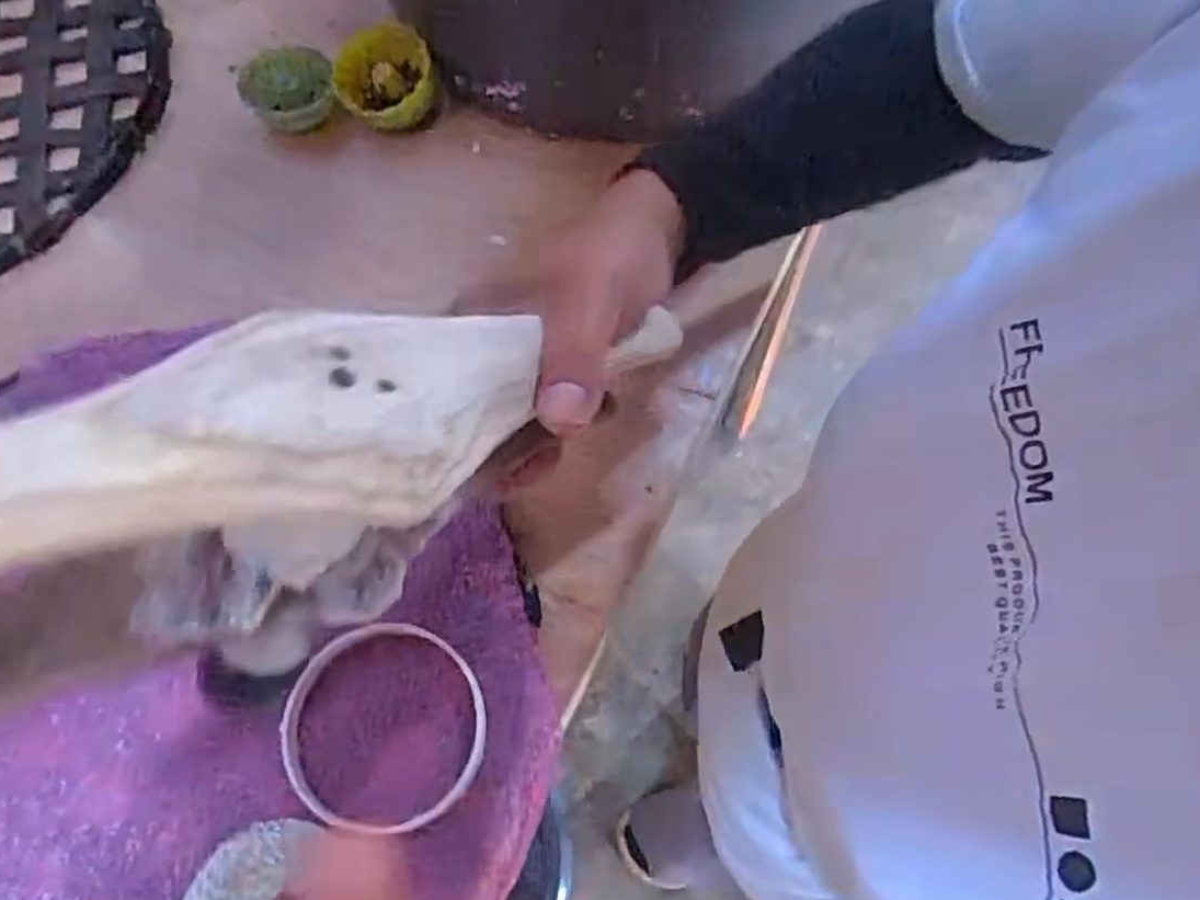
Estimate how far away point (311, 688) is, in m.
0.35
